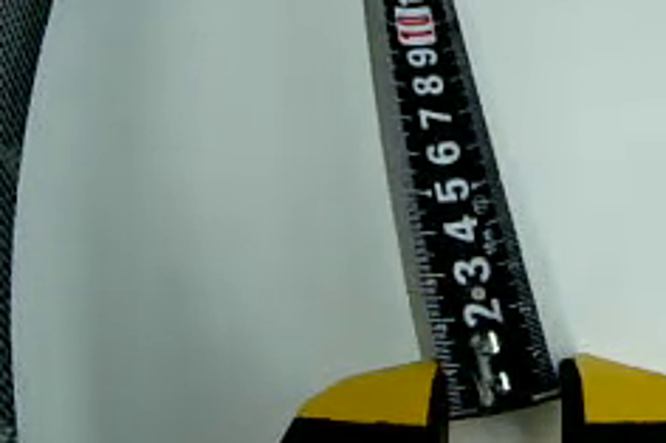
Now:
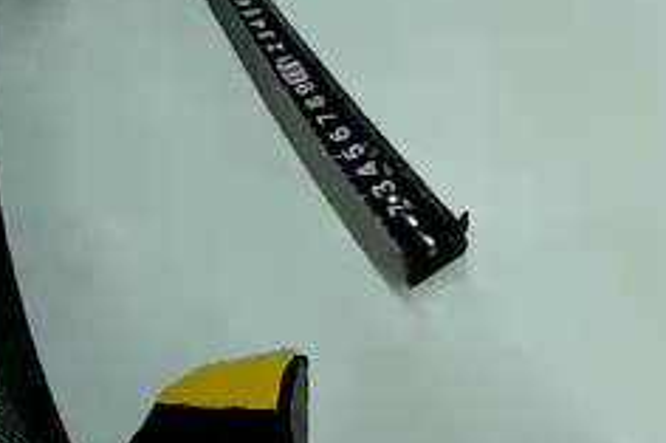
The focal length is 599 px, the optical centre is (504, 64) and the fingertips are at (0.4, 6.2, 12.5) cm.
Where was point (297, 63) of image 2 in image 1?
[426, 9]
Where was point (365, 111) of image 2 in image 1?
[478, 93]
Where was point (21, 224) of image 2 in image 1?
[54, 90]
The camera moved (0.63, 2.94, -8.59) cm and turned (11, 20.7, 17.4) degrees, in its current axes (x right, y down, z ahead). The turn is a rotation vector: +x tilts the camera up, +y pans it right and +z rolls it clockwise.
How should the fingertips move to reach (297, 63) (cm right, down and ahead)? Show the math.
In image 1: (426, 9)
Lens distortion: small
Without the rotation = (426, 9) rotated by (-11, -20.7, -17.4) degrees = (189, 190)
Parallax in y = 190 - 63 = 127 px
Pixels from centre = 190 - 64 = 126 px
Depth = (focal length · move down - pixels from centre · move ahead) / parallax = (599 · 2.94 - 126 · (-8.59)) / 127 = (1761.06 - (-1082.34)) / 127 = 2843.4 / 127 = 22.4 cm
Right of the camera ≈ -8.1 cm
Down from the camera ≈ 0.0 cm
From the fingertips = (right, down, depth) - fingertips = (-8.1, 0.0, 22.4) - (0.4, 6.2, 12.5) = (-8.5, -6.2, 9.9) cm
Would closing now pinch that exact spot? no
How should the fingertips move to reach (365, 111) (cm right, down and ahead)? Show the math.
In image 1: (478, 93)
Lens distortion: small
Without the rotation = (478, 93) rotated by (-11, -20.7, -17.4) degrees = (276, 261)
Parallax in y = 261 - 111 = 150 px
Pixels from centre = 261 - 64 = 197 px
Depth = (focal length · move down - pixels from centre · move ahead) / parallax = (599 · 2.94 - 197 · (-8.59)) / 150 = (1761.06 - (-1692.23)) / 150 = 3453.29 / 150 = 23.0 cm
Right of the camera ≈ -5.5 cm
Down from the camera ≈ 1.9 cm
From the fingertips = (right, down, depth) - fingertips = (-5.5, 1.9, 23.0) - (0.4, 6.2, 12.5) = (-5.9, -4.3, 10.5) cm
Would closing now pinch that exact spot? no
